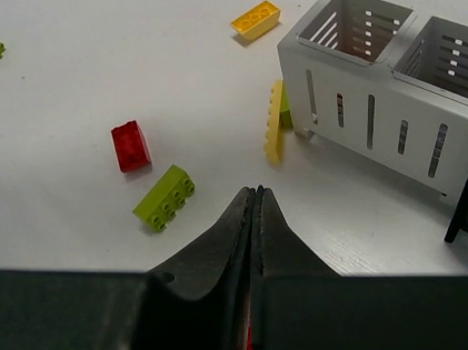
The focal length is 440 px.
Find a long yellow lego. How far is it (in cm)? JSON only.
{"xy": [272, 137], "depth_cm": 45.3}
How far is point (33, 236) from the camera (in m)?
0.472
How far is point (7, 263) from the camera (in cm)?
45.8
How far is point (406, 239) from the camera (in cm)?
40.2
